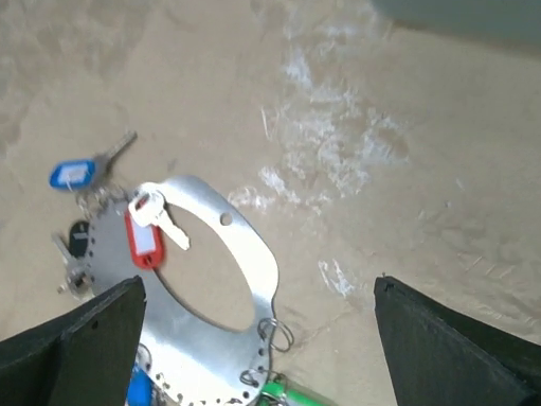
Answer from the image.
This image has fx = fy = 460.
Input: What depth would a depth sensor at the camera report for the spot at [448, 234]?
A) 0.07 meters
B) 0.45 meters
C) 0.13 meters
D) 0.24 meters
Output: D) 0.24 meters
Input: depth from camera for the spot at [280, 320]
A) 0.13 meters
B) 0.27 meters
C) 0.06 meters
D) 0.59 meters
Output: B) 0.27 meters
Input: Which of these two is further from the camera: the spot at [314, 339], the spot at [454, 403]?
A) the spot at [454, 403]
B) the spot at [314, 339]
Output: B) the spot at [314, 339]
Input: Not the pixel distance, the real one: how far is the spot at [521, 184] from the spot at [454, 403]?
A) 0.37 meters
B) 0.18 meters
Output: B) 0.18 meters
